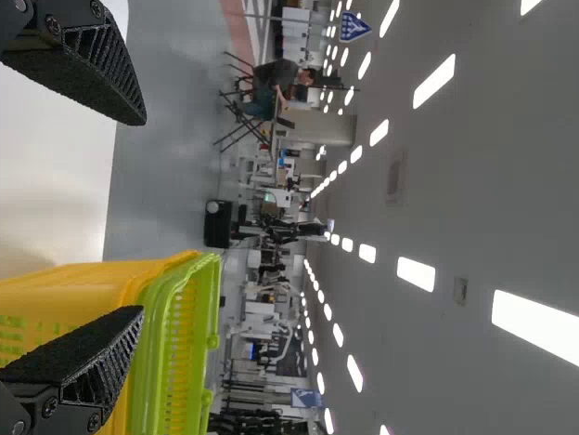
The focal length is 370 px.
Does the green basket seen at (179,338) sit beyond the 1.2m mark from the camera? no
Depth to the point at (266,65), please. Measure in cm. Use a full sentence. The point at (266,65) sits 455.7cm from the camera.
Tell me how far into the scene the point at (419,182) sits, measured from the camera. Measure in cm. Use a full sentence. In camera coordinates, the point at (419,182) has a depth of 468.9cm.
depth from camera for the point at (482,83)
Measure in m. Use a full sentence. The camera sees the point at (482,83) at a depth of 3.366m.
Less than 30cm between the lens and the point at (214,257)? no
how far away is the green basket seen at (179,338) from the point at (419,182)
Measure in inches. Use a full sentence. Measured in 3D, the distance from the point at (419,182) to the green basket seen at (179,338) is 180.9in.
